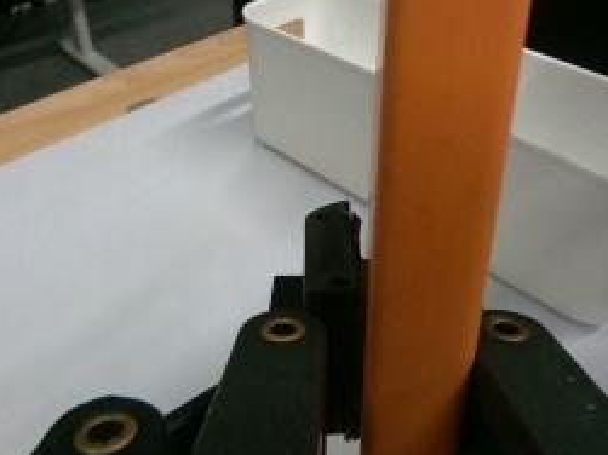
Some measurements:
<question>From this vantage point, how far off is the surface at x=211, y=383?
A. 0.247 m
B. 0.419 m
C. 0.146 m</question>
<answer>A. 0.247 m</answer>
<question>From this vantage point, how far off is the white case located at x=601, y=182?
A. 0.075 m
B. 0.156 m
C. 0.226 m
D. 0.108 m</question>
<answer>C. 0.226 m</answer>
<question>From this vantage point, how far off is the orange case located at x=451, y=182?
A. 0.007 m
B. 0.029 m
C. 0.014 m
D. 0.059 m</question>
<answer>D. 0.059 m</answer>
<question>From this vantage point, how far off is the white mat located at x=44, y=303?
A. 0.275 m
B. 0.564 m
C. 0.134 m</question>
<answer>A. 0.275 m</answer>
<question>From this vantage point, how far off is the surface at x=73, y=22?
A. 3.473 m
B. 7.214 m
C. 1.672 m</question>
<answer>C. 1.672 m</answer>
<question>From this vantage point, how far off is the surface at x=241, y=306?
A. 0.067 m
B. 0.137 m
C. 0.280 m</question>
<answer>C. 0.280 m</answer>
